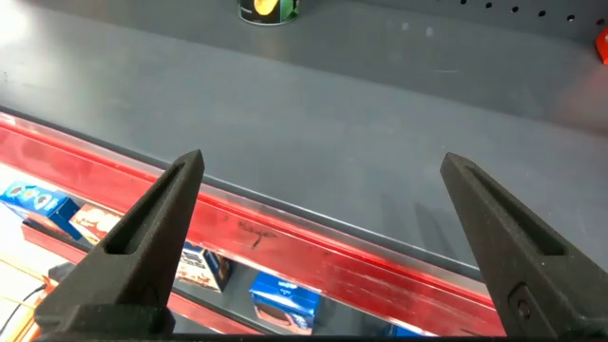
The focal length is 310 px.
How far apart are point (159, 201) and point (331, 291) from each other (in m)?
0.130

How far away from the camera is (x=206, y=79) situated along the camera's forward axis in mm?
262

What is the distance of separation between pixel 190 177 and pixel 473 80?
0.258 meters

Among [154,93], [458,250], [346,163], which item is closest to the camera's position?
[458,250]

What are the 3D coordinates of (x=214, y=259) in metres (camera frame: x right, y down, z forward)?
(-0.138, 0.140, 0.487)

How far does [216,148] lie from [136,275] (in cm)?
14.9

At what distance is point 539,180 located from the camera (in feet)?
0.656

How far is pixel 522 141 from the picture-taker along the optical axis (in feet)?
0.728

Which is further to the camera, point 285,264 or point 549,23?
point 549,23

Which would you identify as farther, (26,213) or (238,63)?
(26,213)

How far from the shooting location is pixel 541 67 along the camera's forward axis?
11.05 inches

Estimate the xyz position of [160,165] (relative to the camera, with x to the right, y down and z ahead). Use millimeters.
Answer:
(-92, -3, 201)

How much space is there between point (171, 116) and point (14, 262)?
46.54 inches

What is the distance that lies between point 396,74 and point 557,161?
13.4 cm

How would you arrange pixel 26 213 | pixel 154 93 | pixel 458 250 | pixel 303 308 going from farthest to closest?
pixel 26 213 > pixel 303 308 > pixel 154 93 > pixel 458 250

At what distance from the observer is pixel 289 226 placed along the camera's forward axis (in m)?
0.181

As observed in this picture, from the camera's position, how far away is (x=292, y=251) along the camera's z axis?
0.185 metres

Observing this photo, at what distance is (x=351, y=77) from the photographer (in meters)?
0.267

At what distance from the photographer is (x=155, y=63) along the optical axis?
0.275 m

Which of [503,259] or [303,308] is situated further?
[303,308]

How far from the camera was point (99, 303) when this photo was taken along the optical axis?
6.2 centimetres

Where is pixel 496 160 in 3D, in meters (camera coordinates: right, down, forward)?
(0.132, -0.007, 0.211)

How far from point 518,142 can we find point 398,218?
0.382ft
